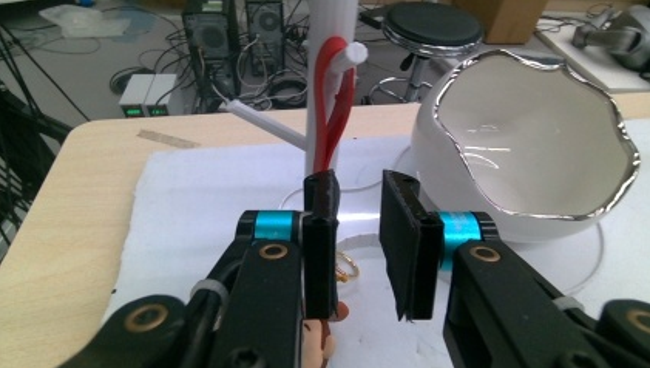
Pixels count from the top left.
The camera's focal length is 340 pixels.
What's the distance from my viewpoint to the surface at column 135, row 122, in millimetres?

351mm.

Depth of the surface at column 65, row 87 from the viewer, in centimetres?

152.5cm.

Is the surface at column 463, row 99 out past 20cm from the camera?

Yes.

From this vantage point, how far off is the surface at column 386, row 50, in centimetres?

186.6cm.

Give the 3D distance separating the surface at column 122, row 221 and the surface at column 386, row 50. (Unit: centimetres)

185.0cm.

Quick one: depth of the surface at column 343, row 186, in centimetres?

27.2cm.

